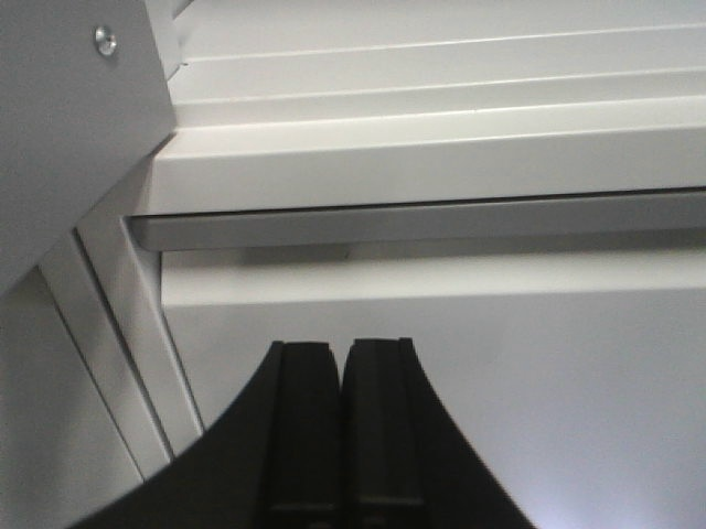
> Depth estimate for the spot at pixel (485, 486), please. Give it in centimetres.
~7.3 cm
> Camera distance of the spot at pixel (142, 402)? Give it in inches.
~10.2 in
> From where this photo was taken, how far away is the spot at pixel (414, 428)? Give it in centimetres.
~8.4 cm
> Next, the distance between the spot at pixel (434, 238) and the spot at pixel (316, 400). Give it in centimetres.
~11.6 cm
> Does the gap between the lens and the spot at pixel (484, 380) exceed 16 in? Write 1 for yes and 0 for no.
0
